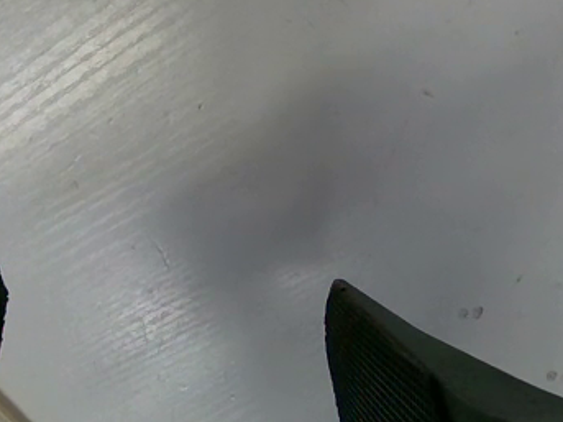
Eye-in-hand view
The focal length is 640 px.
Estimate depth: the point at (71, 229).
The point at (71, 229) sits about 233 millimetres away.
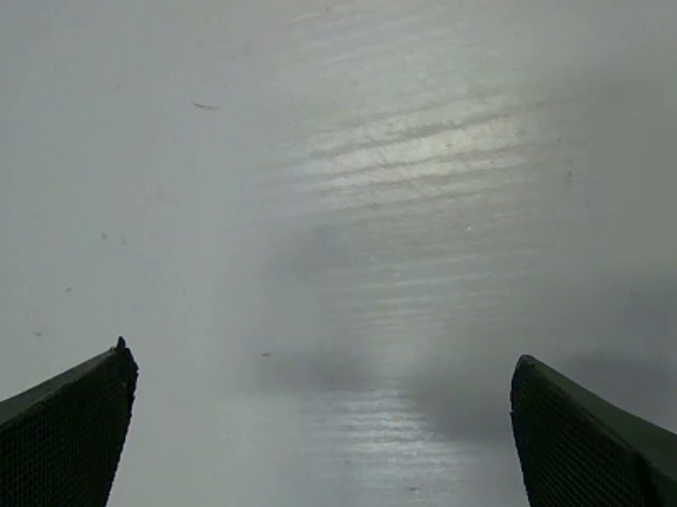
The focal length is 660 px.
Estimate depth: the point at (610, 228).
The point at (610, 228) sits about 190 millimetres away.
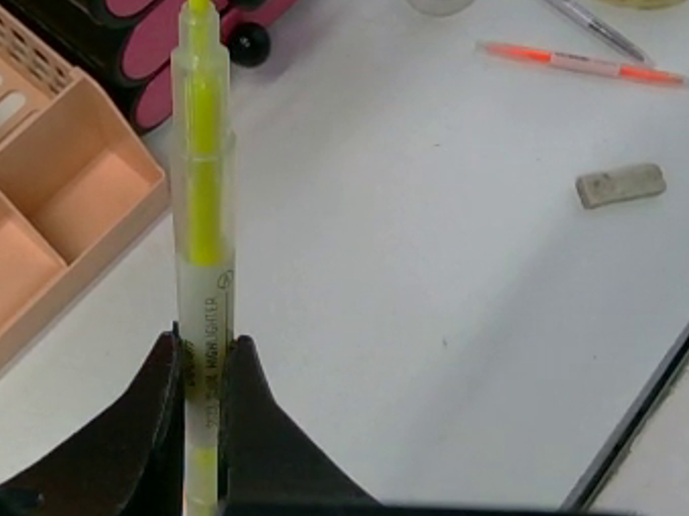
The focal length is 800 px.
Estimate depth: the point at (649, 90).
The point at (649, 90) sits about 588 millimetres away.
